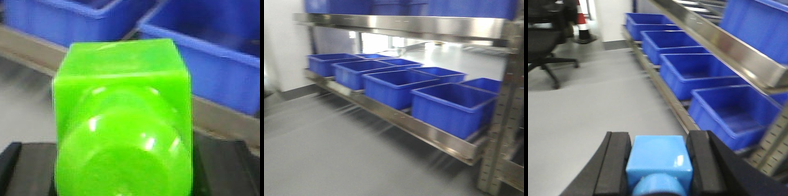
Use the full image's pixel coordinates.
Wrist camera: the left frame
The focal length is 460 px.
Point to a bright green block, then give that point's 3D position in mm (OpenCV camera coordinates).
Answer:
(122, 119), at (-2, 4, 100)

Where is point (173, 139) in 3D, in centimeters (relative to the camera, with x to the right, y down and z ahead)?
(0.9, 0.9, 10.1)

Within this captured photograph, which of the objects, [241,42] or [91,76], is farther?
[241,42]

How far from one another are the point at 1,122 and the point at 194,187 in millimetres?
1528

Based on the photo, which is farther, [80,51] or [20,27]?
[20,27]

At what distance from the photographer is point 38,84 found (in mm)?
1701

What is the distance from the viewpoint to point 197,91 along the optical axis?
3.855 ft

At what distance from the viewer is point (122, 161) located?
0.10 meters

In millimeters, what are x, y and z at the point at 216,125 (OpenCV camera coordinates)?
(223, 70, 1222)

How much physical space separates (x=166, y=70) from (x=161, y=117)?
14mm

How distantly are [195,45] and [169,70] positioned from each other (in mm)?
989

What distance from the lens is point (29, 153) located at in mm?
114

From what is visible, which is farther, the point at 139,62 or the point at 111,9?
the point at 111,9

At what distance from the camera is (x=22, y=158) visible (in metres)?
0.11

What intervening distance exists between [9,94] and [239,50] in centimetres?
81.1

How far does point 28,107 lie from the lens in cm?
161.9

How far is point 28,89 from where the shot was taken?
168.3cm

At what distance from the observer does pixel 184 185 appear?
0.10 m
